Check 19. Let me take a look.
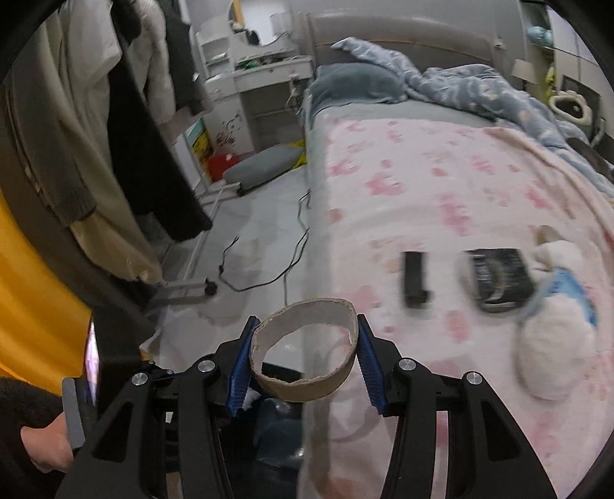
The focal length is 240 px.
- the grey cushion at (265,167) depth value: 125.6 centimeters
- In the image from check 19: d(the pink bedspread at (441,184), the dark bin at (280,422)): 57.0 centimeters
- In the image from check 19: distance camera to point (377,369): 7.3 centimeters
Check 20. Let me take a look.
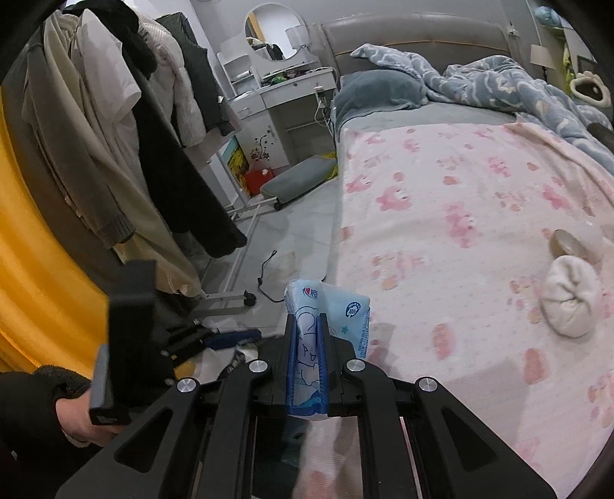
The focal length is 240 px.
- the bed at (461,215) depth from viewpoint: 23.6 centimeters
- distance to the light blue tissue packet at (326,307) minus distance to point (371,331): -6.1 centimeters
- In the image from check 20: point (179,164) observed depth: 47.4 centimeters
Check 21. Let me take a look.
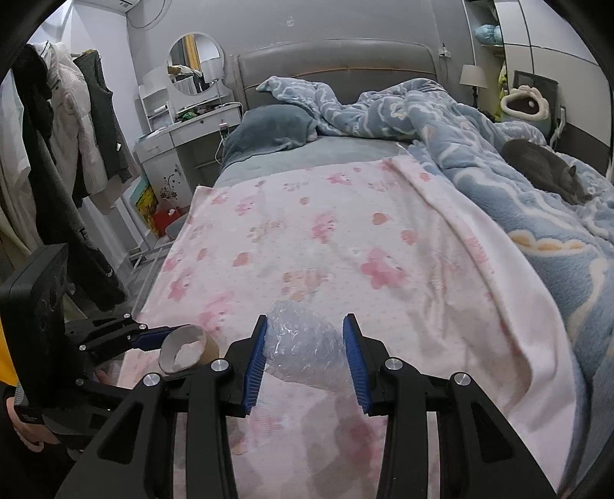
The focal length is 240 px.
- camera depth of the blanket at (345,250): 29.4 centimeters
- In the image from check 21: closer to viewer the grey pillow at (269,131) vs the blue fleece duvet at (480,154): the blue fleece duvet
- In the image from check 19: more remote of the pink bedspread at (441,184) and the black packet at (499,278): the pink bedspread
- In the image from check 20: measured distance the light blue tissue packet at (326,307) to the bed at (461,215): 22.1 centimeters
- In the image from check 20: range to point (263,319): 80.1 centimeters
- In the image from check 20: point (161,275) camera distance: 54.6 centimeters
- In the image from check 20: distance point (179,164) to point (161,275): 29.0 centimeters
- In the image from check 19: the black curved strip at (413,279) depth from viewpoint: 17.4 centimeters
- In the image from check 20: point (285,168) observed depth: 161.2 centimeters
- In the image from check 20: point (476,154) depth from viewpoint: 32.1 centimeters
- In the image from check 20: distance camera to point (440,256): 20.9 centimeters
